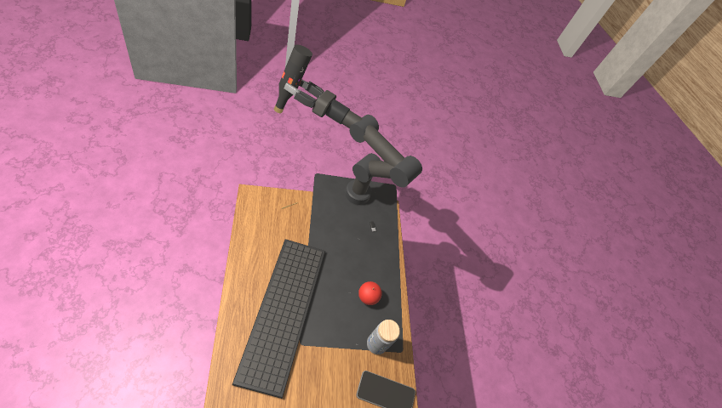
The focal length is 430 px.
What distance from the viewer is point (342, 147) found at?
2401mm

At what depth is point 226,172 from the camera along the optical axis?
2137 mm

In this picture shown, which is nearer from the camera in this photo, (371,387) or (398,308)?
(371,387)

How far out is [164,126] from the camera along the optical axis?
7.247 feet

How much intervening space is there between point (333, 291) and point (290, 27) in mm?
1628

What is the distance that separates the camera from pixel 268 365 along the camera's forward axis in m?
1.106

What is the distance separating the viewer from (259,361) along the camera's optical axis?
3.626 ft

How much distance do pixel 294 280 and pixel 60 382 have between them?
0.992m

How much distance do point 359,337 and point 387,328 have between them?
143mm

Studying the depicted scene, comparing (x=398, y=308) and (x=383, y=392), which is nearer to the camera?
(x=383, y=392)

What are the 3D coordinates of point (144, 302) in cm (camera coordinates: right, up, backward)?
(-87.0, -39.5, -171.6)

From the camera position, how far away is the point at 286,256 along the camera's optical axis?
1.280 m

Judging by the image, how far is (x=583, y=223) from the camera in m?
2.494

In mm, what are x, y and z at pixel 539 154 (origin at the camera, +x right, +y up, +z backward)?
(1144, 319, -2742)

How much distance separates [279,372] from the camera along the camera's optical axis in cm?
109.9

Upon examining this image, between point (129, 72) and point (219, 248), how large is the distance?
120.6 cm

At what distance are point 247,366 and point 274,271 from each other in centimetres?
27.2

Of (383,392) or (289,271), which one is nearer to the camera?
(383,392)

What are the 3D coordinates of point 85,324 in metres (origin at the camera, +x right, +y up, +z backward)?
(-1.047, -0.458, -1.626)

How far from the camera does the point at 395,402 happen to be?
1.131 m

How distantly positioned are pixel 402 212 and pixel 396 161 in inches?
40.08
